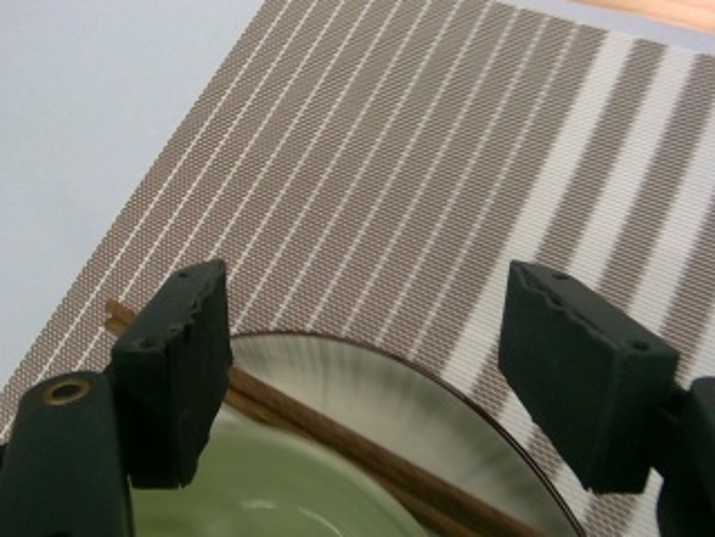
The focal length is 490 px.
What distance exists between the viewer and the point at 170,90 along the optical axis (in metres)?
0.226

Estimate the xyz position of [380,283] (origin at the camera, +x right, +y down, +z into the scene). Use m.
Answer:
(0.009, 0.005, 0.184)

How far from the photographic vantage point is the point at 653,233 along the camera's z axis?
179mm

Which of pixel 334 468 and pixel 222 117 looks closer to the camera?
pixel 334 468

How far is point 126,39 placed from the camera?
24.0 centimetres

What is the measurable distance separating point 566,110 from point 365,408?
141 millimetres

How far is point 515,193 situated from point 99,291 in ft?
0.568

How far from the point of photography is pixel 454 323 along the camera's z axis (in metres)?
0.177

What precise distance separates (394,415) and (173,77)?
18.9cm

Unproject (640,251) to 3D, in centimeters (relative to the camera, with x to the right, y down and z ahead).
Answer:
(9.9, -0.6, 17.8)

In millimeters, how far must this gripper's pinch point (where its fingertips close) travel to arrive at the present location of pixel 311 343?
42

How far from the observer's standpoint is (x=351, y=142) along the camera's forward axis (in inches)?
8.06

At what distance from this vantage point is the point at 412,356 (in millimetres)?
175

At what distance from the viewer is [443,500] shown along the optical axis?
0.414 ft

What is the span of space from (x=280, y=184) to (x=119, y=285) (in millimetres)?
80

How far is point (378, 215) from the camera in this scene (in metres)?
0.193

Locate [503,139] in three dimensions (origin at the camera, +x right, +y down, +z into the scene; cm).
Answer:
(5.8, -5.1, 19.7)

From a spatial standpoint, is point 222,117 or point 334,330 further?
point 222,117

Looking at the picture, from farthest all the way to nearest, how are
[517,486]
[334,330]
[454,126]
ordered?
[454,126], [334,330], [517,486]

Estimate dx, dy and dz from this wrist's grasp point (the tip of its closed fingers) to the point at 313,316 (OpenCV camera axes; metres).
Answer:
(-0.017, 0.010, 0.070)

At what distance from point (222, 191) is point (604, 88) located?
0.527 ft

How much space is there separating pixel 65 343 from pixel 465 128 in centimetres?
18.6

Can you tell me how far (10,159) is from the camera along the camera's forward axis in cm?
22.5

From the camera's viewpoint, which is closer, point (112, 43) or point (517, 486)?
point (517, 486)

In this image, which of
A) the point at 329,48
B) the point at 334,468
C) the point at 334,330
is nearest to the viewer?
the point at 334,468

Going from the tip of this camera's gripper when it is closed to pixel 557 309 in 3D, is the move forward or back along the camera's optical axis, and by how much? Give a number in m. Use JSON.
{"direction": "back", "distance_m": 0.034}

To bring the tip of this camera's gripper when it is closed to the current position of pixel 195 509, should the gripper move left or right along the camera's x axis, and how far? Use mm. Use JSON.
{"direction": "left", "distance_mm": 48}
